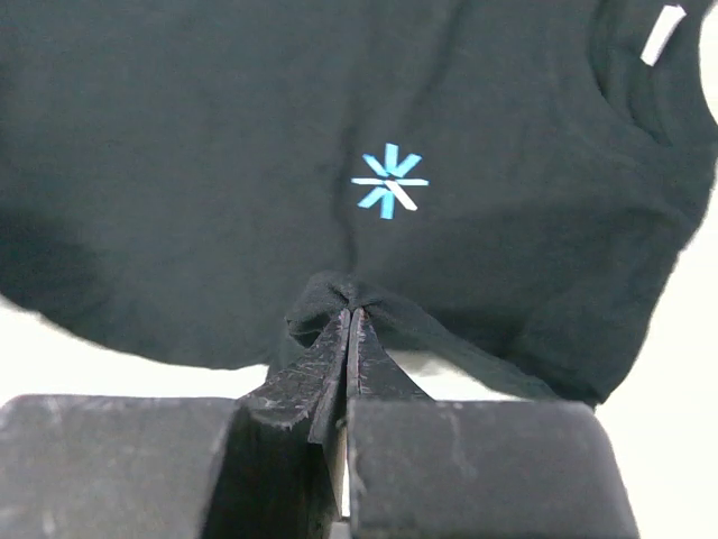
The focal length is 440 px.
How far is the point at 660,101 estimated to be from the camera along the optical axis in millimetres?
275

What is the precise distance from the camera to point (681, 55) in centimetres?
27.5

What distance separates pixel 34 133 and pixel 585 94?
500 millimetres

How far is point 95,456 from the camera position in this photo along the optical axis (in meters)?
0.03

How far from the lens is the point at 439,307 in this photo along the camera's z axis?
0.31 meters

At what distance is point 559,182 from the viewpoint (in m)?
0.29

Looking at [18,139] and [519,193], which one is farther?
[18,139]

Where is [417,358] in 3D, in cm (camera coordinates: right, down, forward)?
(3.6, 6.6, 31.7)

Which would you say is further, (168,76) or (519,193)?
(168,76)

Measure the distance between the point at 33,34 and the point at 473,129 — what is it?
1.493 feet

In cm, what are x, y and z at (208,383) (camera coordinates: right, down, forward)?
(-13.4, 9.7, 36.7)

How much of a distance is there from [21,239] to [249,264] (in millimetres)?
258

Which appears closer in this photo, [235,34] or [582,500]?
[582,500]

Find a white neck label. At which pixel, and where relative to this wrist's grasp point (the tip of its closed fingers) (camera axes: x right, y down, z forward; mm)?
[663, 34], offset (192, -165, 126)

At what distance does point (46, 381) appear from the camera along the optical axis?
41.7cm

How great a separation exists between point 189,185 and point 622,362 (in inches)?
13.96

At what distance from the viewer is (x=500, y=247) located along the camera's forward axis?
0.988ft

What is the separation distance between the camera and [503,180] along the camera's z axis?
304 millimetres
